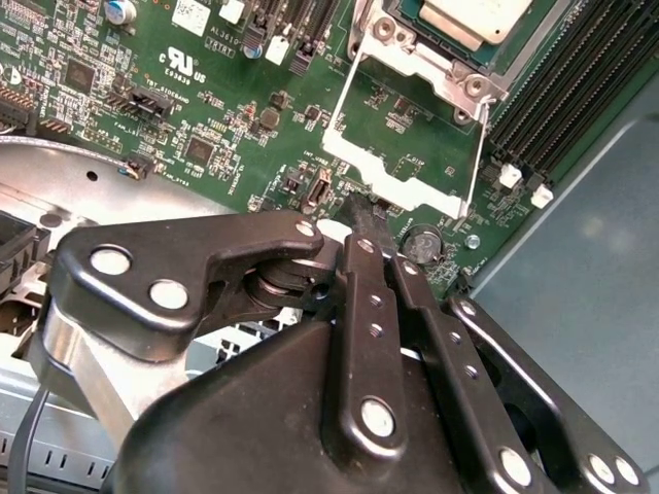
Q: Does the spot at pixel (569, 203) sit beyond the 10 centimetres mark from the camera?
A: Yes.
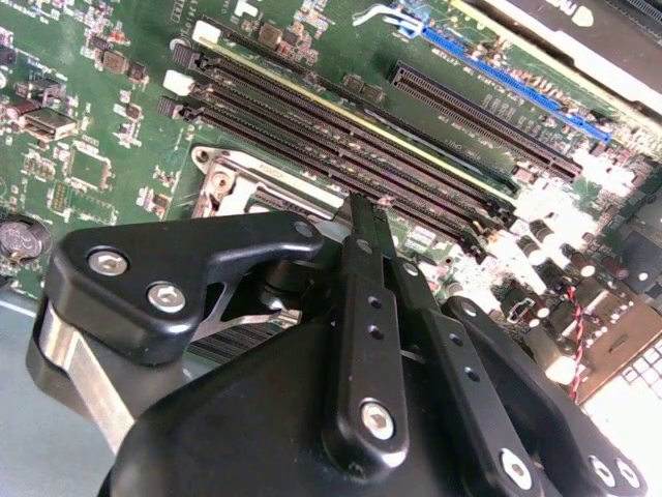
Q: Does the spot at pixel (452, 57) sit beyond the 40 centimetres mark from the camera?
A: No.
